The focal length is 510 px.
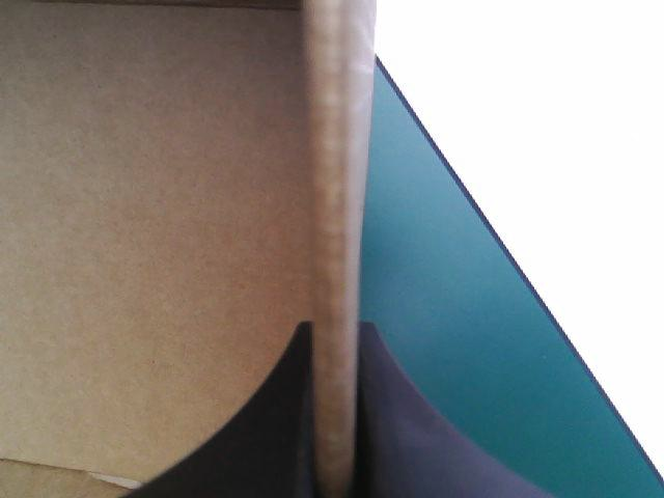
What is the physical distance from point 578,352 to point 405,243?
0.323 feet

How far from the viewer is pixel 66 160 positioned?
0.558 feet

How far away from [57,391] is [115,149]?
99 mm

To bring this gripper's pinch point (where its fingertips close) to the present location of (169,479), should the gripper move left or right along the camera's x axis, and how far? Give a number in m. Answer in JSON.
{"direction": "left", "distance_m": 0.021}

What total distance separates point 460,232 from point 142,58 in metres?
0.158

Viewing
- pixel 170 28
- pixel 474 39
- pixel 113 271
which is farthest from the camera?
pixel 474 39

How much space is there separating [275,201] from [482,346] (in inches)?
5.65

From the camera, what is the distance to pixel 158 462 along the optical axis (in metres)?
0.197

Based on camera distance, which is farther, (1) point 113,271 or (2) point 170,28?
(1) point 113,271

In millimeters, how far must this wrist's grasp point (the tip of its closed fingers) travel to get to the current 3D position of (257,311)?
57

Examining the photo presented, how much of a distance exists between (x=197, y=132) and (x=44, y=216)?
0.065 metres

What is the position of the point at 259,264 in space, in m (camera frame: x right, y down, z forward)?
(-0.023, 0.013, 0.169)

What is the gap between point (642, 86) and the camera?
0.777ft

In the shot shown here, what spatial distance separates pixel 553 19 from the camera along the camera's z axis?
0.772ft

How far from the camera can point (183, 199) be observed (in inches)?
6.55

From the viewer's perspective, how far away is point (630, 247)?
0.802 feet

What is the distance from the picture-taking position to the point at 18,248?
0.183 metres

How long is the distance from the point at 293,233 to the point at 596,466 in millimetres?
205

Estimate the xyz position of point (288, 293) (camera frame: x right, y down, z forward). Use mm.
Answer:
(-14, 23, 170)

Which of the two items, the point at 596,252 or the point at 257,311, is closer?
the point at 257,311

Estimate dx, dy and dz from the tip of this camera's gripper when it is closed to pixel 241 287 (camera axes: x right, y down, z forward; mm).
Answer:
(-31, -11, 49)

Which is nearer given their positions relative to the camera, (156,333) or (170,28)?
(170,28)

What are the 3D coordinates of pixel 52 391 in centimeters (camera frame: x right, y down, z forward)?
(-10.6, 6.4, 19.7)

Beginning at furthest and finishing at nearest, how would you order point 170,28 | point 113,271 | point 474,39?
point 474,39, point 113,271, point 170,28

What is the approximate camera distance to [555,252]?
24.5 centimetres

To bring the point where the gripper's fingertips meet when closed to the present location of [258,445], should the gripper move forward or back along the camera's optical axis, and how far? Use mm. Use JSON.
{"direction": "back", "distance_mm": 51}

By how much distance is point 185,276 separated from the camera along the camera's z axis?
0.569 ft
